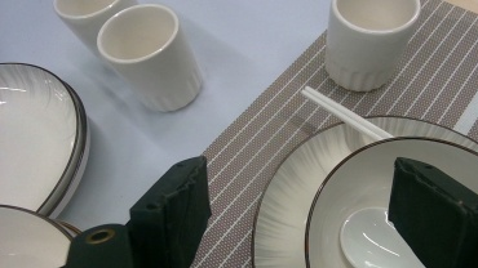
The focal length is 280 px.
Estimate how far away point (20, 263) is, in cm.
15.4
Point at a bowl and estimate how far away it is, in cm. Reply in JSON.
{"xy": [361, 187], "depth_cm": 17.0}
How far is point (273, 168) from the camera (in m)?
0.228
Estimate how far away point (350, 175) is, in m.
0.157
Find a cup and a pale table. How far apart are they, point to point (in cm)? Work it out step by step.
Cup: pixel (371, 39), depth ~ 19.5 cm
Pale table: pixel (259, 39), depth ~ 29.1 cm
Gap across the image ~ 9.2 cm
Depth gap = 29.1 - 19.5 = 9.6 cm
Total distance = sqrt(gap across the image**2 + depth gap**2) = sqrt(9.2**2 + 9.6**2) = 13.3 cm
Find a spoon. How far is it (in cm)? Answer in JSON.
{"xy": [388, 248], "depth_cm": 16.4}
